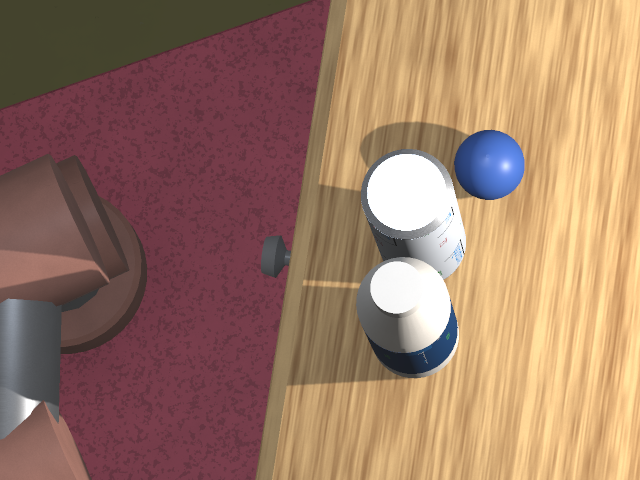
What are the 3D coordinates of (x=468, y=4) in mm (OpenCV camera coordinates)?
(92, -146, 1875)

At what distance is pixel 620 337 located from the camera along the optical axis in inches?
71.60

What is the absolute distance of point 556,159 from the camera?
6.061 ft

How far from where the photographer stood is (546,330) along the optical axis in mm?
1824

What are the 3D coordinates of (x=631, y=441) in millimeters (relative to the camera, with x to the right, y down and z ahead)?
(186, 121, 1804)

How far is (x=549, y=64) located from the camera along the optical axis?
1.861 metres

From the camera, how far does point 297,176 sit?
221.9 cm

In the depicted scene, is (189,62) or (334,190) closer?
(334,190)

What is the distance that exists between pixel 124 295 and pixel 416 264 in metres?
0.485

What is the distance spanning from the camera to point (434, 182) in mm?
1714

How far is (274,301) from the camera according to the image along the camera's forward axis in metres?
2.200

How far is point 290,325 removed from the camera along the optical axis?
72.94 inches

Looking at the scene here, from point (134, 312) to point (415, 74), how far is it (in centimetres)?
41.5

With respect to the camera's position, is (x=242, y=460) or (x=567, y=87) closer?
(x=567, y=87)

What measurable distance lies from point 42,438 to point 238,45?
0.500 metres

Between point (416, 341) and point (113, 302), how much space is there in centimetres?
49.1

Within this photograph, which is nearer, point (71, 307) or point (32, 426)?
point (32, 426)
